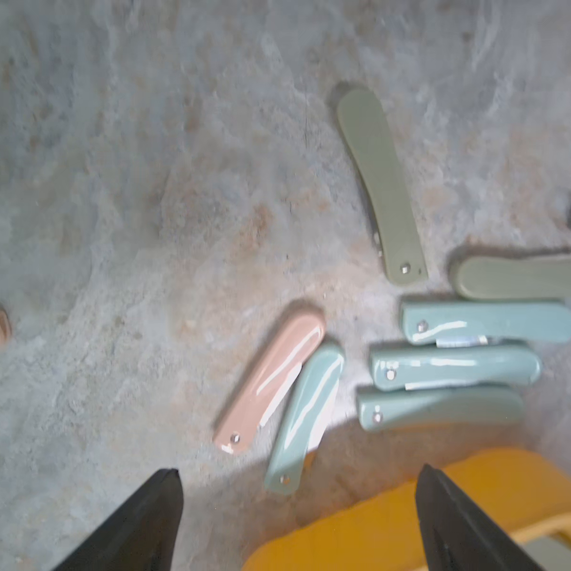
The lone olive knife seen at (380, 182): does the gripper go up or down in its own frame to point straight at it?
Up.

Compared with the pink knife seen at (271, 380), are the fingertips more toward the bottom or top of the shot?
Bottom.

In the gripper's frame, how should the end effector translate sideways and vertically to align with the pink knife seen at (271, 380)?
Left: 1.7 cm, then down: 3.2 cm.

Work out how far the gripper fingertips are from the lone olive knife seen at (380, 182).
13.4 cm.

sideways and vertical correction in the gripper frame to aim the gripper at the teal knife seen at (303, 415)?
Right: 0.1 cm, then down: 5.3 cm.

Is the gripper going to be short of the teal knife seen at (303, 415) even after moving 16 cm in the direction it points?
Nope.

